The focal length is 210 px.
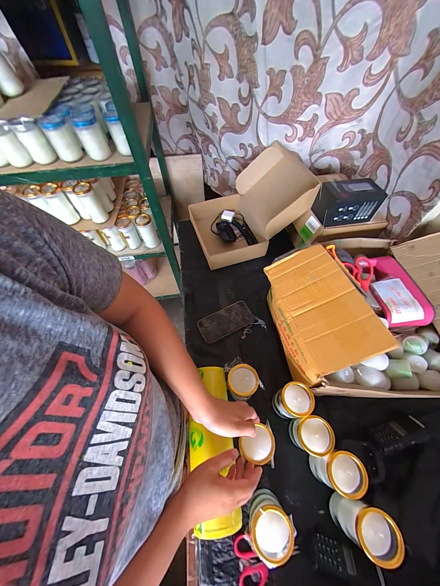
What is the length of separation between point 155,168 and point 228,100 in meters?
0.51

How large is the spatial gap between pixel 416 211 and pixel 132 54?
994mm

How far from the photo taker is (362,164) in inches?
28.54

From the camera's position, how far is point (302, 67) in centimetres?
56.8

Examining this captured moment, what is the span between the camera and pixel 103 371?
185 mm

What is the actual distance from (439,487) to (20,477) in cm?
65.8

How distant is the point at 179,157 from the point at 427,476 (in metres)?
1.34

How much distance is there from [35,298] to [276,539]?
0.48m

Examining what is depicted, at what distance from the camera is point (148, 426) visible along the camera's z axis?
0.24 metres

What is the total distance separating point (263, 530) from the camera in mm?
337

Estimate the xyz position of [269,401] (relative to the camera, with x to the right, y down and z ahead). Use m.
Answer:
(0.122, 0.269, 0.529)

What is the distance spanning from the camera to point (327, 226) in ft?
1.99

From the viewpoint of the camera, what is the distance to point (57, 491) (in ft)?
0.49

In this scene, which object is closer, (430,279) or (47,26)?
(430,279)

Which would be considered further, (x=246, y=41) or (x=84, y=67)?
(x=84, y=67)

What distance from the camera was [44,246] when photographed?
176 mm

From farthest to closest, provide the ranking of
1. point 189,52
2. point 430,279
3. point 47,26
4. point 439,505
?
1. point 47,26
2. point 189,52
3. point 430,279
4. point 439,505

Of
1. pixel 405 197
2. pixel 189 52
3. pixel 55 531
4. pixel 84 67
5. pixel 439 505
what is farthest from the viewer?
pixel 84 67

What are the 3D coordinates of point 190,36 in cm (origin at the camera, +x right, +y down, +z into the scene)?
(-8.6, -74.4, 62.2)

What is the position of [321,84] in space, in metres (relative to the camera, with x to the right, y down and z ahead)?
(0.280, -0.577, 0.594)

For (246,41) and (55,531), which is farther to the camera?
(246,41)

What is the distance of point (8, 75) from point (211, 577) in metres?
1.26

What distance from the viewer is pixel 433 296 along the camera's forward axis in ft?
1.56
